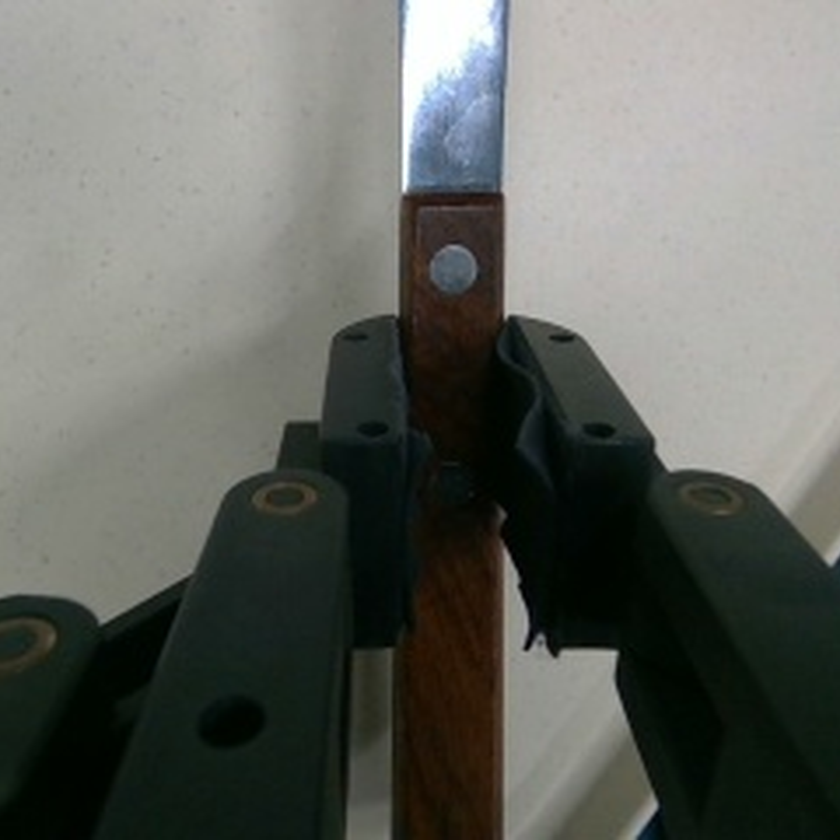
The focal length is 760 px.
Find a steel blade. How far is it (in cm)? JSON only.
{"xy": [456, 96], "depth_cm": 9.3}
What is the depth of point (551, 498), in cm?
8.1
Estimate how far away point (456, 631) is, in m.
0.102
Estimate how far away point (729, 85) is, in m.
0.143
